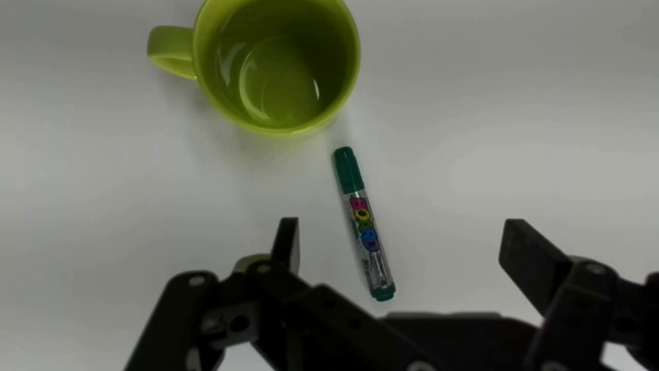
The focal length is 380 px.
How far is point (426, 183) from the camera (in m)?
0.29
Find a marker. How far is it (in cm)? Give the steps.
Location: (364, 224)
Opposite edges: (339, 148), (385, 300)
Size in pixels = √((385 − 339)² + (300 − 148)²) = 159 px
Real size ≈ 12.0 cm
Depth = focal length × real size / size in pixels = 380 × 12.0 / 159 = 28.7 cm
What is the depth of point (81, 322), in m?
0.29
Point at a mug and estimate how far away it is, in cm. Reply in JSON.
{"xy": [278, 77], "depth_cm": 27.4}
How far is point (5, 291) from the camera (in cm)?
29.1
